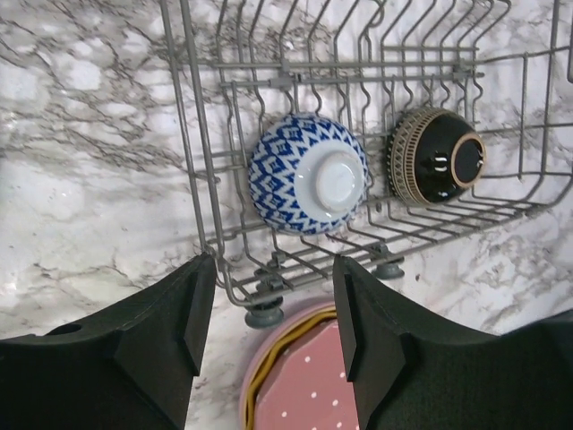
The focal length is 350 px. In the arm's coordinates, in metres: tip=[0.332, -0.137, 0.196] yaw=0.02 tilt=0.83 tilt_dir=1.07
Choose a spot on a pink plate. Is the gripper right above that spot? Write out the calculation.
Pink plate: pixel (305, 394)
Spot straight below the gripper: (184, 208)
Offset right in the image ~ 0.097 m
Offset up in the image ~ -0.187 m
Image right, in the arm's axes = (cos(yaw), sin(yaw)) = (cos(0.02), sin(0.02)) = (1.000, 0.020)
Image up, in the arm's axes = (-sin(yaw), cos(yaw)) = (-0.020, 1.000)
Move = offset right * image right + offset up * image up = 0.097 * (1.000, 0.020) + (-0.187) * (-0.020, 1.000) = (0.101, -0.185) m
New position = tip + move = (0.332, -0.137) + (0.101, -0.185) = (0.433, -0.322) m
Length of the move = sqrt(0.101**2 + (-0.185)**2) = 0.211 m
Lined up (within 0.02 m)? 0.211 >= 0.02, so no
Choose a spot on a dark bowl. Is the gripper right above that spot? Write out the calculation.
Dark bowl: pixel (436, 152)
Spot straight below the gripper: (184, 208)
Offset right in the image ~ 0.230 m
Offset up in the image ~ 0.047 m
Image right, in the arm's axes = (cos(yaw), sin(yaw)) = (cos(0.02), sin(0.02)) = (1.000, 0.020)
Image up, in the arm's axes = (-sin(yaw), cos(yaw)) = (-0.020, 1.000)
Move = offset right * image right + offset up * image up = 0.230 * (1.000, 0.020) + 0.047 * (-0.020, 1.000) = (0.229, 0.052) m
New position = tip + move = (0.332, -0.137) + (0.229, 0.052) = (0.561, -0.085) m
Length of the move = sqrt(0.229**2 + 0.052**2) = 0.235 m
Lined up (within 0.02 m)? 0.235 >= 0.02, so no
